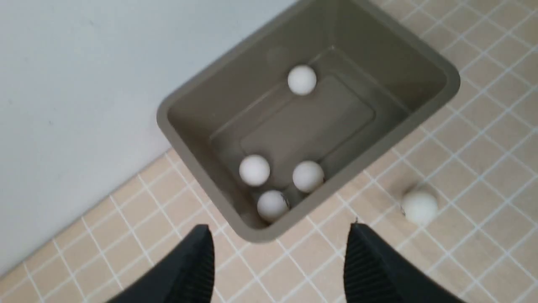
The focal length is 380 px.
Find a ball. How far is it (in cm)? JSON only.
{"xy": [301, 77], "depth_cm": 51.7}
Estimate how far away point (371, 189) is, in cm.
47.8
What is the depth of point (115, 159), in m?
0.499
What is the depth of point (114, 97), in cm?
42.4
